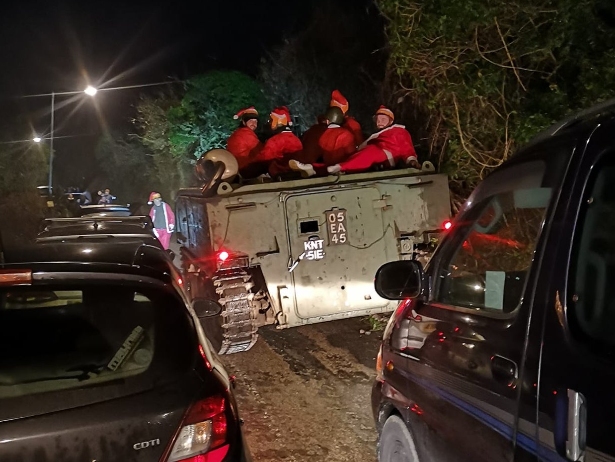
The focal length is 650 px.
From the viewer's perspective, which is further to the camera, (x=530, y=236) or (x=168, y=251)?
(x=168, y=251)

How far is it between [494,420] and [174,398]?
126 centimetres

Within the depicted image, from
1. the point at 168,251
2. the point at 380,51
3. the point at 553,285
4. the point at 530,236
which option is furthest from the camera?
the point at 380,51

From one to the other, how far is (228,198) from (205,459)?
182 inches

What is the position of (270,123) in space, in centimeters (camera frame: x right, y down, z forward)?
(-55, -161, 981)

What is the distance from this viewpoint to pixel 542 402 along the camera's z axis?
198cm

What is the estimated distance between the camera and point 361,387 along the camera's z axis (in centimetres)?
642

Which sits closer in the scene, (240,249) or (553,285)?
(553,285)

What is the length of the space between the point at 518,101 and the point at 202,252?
4.13m

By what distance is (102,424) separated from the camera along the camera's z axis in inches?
99.6

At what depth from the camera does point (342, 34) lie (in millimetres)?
18840

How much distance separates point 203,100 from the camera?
81.5 feet

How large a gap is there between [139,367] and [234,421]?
0.48 metres

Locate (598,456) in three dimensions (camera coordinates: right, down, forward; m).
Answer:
(0.78, 0.60, 1.72)

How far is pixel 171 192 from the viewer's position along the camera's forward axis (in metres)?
31.0

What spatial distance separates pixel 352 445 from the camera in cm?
505

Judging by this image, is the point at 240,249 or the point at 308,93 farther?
the point at 308,93

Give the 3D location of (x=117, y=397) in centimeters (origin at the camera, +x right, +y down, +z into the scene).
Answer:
(-75, 66, 261)

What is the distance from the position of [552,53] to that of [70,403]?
6.34 m

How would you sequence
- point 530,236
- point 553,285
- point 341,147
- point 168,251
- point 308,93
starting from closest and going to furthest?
point 553,285 → point 530,236 → point 168,251 → point 341,147 → point 308,93

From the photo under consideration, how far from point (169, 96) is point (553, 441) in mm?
28334

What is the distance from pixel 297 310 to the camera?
7.53 meters

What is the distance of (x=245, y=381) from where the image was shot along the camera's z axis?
6.87 m
